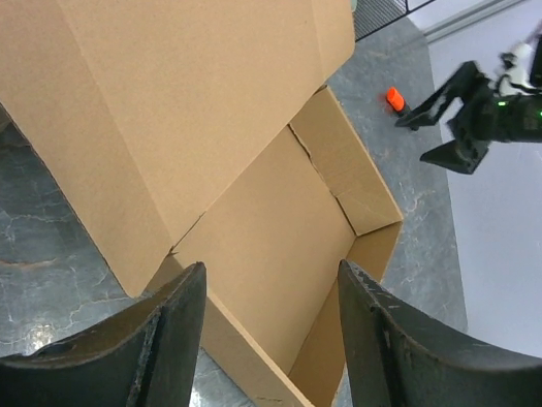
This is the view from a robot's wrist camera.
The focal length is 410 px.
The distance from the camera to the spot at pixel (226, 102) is 10.9 inches.
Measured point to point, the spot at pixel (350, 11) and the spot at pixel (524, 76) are 11.2 inches apart.
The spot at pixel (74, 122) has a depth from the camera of 6.7 inches.
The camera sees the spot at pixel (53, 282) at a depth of 9.7 inches.
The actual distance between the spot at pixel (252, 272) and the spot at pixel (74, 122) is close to 9.0 inches.
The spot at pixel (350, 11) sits 16.0 inches from the camera.
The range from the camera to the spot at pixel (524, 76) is 20.8 inches.
